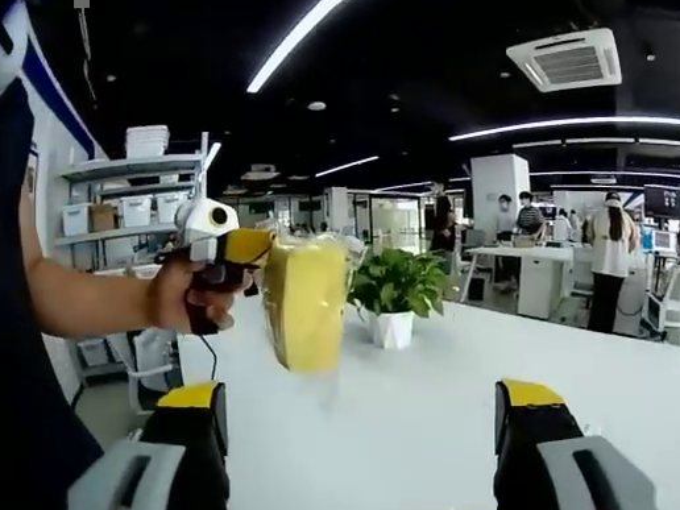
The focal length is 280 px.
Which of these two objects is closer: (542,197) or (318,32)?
(318,32)

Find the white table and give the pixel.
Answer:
(622, 402)

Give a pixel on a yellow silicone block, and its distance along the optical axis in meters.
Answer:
(305,302), 0.161 meters

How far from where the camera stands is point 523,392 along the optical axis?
0.081m

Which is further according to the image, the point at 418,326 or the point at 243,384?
the point at 418,326

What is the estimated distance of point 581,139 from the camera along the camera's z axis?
10.189 ft

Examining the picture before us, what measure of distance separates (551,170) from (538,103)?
9.889 ft

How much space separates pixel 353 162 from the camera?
531.4 cm

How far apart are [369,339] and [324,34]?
2459 mm

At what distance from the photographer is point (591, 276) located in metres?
1.968

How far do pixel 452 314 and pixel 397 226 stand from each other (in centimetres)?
442.2

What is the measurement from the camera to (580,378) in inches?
18.27

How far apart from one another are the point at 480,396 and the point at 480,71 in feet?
9.975

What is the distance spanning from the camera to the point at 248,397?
0.609 meters

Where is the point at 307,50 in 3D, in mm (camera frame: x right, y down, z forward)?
(-350, -1966, 2134)

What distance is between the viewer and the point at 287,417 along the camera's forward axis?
535 millimetres

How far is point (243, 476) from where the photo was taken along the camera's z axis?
350 mm

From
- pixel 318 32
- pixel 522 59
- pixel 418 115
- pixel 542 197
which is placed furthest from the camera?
pixel 542 197

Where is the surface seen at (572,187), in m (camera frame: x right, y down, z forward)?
(5.112, -1.565, 4.426)
